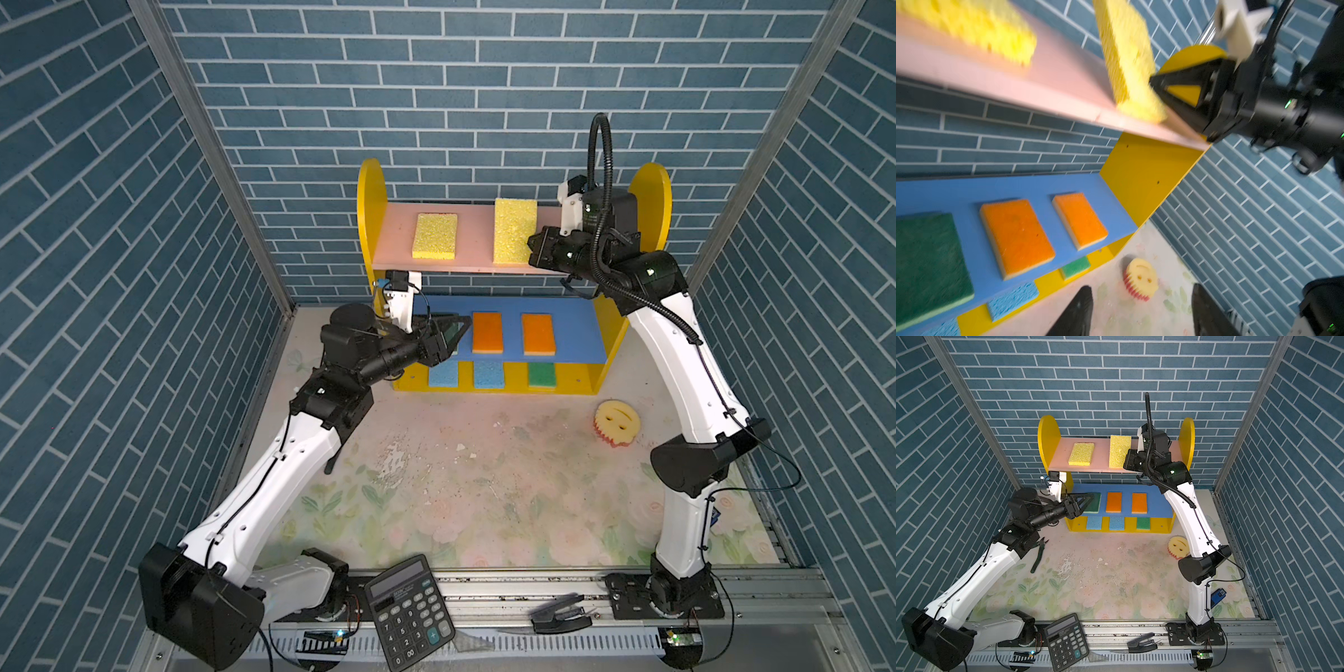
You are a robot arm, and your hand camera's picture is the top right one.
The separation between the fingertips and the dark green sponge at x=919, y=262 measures 27.6cm.
